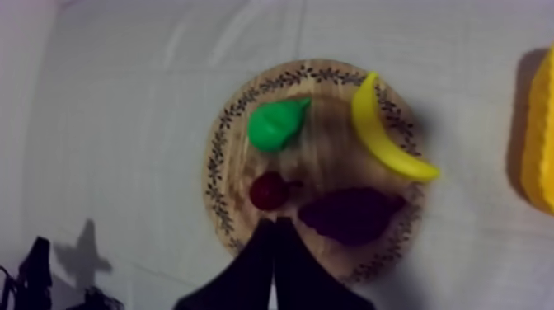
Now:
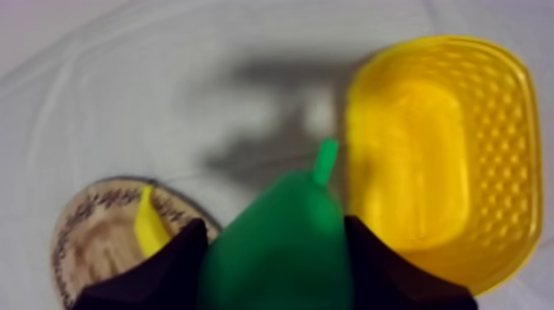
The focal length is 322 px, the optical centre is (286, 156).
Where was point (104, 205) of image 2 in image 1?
[315, 79]
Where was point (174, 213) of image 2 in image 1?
[386, 103]
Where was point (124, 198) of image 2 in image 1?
[341, 78]
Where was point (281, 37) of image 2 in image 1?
[493, 13]
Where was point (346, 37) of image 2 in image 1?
[534, 31]
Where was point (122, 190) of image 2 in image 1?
[341, 72]
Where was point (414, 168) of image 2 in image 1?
out of view
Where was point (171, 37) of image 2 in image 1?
out of view
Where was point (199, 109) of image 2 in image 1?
[426, 36]
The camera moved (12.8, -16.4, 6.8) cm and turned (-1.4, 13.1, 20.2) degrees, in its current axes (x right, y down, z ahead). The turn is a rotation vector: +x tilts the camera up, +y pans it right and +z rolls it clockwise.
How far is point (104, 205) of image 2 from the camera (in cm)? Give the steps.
Match in image 1: (315, 79)
Lens distortion: too large to triangulate
Estimated depth ≈ 34.3 cm
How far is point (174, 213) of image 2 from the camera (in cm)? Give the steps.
Match in image 1: (386, 103)
Lens distortion: too large to triangulate
Estimated depth ≈ 33.1 cm
